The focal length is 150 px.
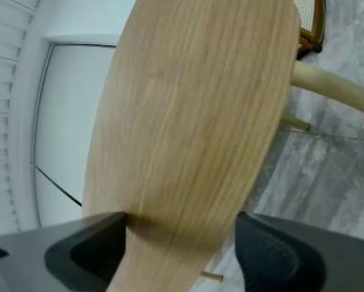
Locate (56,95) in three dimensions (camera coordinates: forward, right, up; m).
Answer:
(1.400, -1.522, 0.609)

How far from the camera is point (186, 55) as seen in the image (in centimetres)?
7.0

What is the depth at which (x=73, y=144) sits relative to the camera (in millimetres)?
1409

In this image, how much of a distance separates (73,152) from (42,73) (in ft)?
4.079

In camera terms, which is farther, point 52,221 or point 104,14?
point 52,221

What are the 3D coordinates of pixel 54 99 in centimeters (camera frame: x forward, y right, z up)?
(141.5, -156.4, 56.7)

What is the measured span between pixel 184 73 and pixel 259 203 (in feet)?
2.902

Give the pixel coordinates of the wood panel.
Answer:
(190, 127)

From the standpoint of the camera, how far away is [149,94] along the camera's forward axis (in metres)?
0.078

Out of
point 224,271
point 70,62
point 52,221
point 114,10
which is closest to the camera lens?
point 224,271

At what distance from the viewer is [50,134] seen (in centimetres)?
149.8

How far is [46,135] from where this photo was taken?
59.99 inches

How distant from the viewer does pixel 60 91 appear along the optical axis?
1378 mm

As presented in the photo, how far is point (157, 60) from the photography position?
74 mm

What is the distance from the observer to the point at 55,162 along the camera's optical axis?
1.532 metres

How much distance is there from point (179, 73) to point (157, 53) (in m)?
0.019

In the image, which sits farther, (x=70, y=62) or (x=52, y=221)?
(x=52, y=221)

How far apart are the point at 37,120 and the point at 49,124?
0.360m
